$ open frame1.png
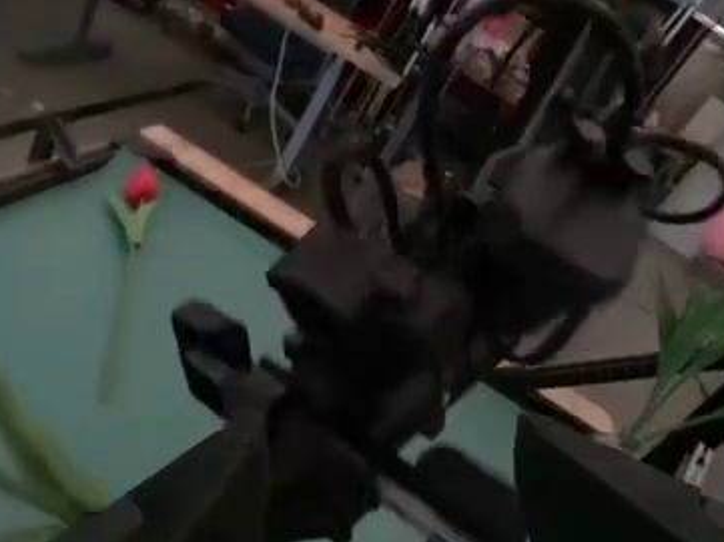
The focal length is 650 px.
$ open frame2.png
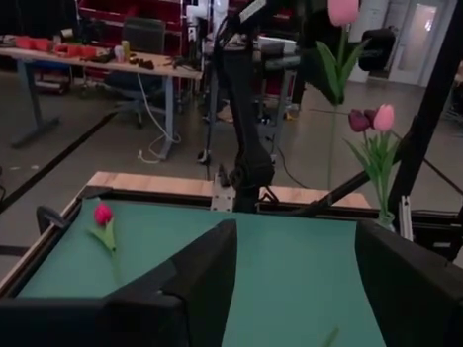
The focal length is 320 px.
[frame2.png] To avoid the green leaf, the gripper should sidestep left.
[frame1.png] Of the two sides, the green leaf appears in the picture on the left.
